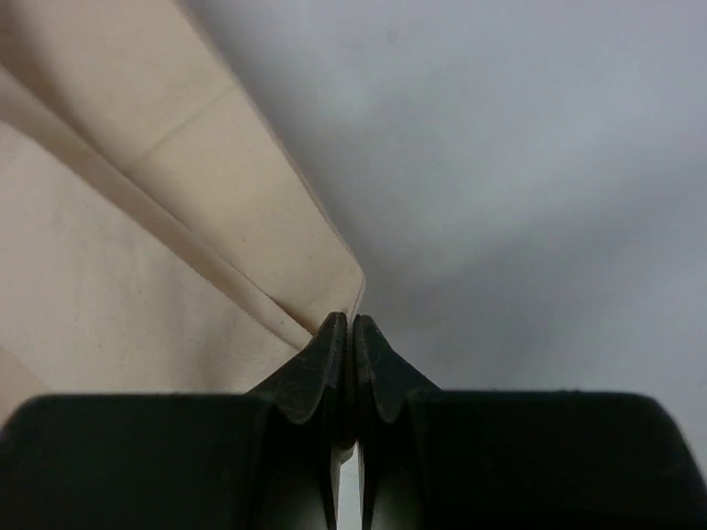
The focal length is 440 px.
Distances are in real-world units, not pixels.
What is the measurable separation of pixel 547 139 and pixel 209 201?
0.165 meters

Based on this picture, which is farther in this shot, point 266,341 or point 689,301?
point 689,301

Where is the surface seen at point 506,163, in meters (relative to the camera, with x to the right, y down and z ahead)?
(0.077, -0.049, 0.214)

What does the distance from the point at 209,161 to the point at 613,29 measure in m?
0.208

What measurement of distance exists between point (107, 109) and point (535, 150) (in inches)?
7.96

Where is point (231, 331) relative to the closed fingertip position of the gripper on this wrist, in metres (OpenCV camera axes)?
(-0.049, 0.011, 0.041)

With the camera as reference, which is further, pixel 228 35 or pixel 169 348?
pixel 228 35

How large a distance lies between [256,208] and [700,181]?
0.697ft

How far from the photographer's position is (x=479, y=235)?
214 mm

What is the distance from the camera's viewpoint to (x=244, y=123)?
18.8 cm

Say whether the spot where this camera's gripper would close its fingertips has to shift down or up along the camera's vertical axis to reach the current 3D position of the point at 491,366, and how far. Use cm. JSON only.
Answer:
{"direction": "down", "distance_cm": 3.1}

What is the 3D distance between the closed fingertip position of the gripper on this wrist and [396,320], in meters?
0.070

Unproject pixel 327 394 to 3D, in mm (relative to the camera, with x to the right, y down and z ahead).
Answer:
(-4, 24, 81)

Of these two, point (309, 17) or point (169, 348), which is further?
point (309, 17)

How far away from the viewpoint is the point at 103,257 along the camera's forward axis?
7.68 inches

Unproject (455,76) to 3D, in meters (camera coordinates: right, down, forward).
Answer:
(0.052, -0.094, 0.217)

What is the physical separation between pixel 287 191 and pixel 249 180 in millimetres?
18

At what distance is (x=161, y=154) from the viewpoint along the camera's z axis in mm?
194

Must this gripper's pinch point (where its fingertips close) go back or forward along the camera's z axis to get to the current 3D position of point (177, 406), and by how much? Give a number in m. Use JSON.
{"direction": "back", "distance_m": 0.116}

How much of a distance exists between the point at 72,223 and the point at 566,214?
23.2cm

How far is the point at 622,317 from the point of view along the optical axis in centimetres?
20.9

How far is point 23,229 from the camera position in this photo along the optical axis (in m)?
0.197

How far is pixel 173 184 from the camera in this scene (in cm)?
19.4

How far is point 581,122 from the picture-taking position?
0.213 metres

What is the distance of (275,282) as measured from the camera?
191mm
